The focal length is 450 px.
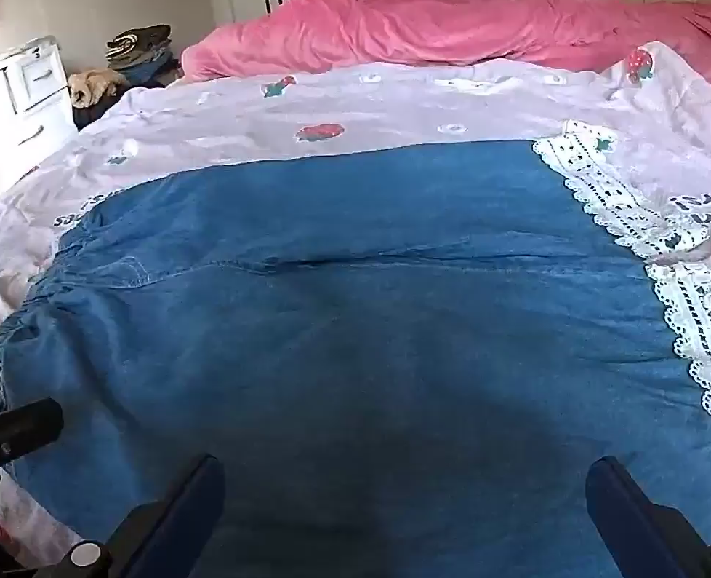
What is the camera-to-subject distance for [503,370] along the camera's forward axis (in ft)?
0.60

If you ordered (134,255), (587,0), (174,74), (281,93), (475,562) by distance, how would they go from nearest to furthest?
1. (475,562)
2. (134,255)
3. (281,93)
4. (587,0)
5. (174,74)

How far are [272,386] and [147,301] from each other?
11.7 cm

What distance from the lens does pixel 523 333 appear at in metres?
0.20

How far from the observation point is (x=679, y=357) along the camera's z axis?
0.587ft

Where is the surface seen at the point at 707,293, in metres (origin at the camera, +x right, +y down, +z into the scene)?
(0.197, -0.003, 0.194)

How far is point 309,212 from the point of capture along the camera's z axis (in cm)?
32.7

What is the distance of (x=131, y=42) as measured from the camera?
6.206ft

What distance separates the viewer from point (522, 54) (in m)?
0.74

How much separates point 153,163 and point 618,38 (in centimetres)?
86.6

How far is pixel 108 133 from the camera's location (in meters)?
0.69

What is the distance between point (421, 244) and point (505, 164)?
0.17m

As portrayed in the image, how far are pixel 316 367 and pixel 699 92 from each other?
1.909ft

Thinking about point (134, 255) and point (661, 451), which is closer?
point (661, 451)

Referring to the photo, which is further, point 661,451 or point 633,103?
point 633,103

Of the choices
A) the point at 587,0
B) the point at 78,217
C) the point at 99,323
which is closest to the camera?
the point at 99,323

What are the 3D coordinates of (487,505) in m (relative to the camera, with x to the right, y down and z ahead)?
(0.047, 0.079, 0.144)

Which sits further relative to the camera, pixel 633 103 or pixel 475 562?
pixel 633 103

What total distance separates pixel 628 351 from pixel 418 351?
0.335ft

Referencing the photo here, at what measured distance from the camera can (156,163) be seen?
19.67 inches

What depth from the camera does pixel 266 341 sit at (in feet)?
0.71

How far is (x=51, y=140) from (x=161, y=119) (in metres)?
1.05

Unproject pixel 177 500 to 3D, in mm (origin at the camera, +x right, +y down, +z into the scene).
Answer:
(-39, 43, 82)
